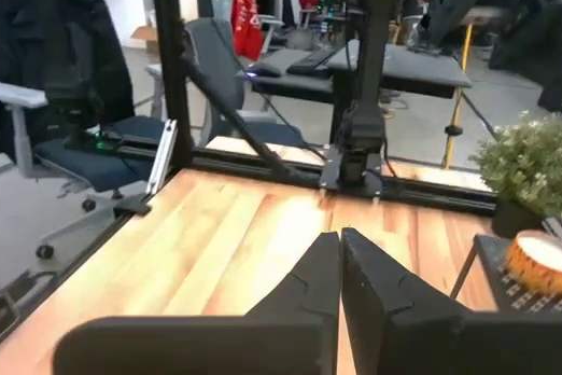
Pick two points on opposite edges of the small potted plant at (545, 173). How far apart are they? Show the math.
Actual size ≈ 16.7 cm
Endpoints: (529, 115), (558, 217)
Size in the image = √((558 − 529)² + (217 − 115)²) = 106 px
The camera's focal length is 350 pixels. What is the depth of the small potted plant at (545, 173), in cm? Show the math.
Distance from the camera = focal length × actual size ÷ size in the image = 350 × 16.7 ÷ 106 = 55.1 cm
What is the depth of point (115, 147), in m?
0.775
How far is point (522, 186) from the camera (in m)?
0.529
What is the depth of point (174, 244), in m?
0.545
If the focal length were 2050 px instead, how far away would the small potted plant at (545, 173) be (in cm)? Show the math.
Distance from the camera = focal length × actual size ÷ size in the image = 2050 × 16.7 ÷ 106 = 323.0 cm
